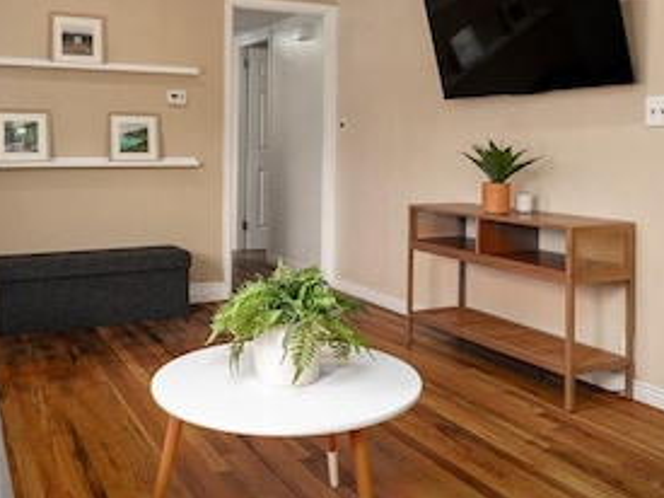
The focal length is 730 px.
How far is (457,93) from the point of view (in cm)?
382

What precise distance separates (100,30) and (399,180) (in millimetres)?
2071

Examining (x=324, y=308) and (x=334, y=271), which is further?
(x=334, y=271)

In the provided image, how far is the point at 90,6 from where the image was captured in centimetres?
428

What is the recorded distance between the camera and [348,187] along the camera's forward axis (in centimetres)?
501

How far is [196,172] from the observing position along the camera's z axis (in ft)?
15.6

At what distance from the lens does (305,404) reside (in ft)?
5.70

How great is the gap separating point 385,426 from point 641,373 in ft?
3.72

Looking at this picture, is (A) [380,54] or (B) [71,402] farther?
(A) [380,54]

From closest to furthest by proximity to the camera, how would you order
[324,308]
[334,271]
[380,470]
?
1. [324,308]
2. [380,470]
3. [334,271]

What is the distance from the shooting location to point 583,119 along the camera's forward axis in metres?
3.26

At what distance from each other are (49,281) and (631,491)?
302cm

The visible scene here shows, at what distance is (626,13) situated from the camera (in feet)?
9.83

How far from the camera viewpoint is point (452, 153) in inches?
159

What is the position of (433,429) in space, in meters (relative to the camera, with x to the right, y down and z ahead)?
(0.36, 0.63, 2.78)

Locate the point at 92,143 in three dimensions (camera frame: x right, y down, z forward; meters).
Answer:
(-1.49, -0.66, 4.42)

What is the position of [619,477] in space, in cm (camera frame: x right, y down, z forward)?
(89, 69, 245)

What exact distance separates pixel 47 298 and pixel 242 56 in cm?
366

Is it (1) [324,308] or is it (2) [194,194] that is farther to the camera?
(2) [194,194]

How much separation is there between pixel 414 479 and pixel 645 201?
1501 millimetres

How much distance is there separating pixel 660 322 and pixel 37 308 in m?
3.08

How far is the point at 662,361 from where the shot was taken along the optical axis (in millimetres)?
3046

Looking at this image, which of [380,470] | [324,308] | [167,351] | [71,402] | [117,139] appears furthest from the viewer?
[117,139]
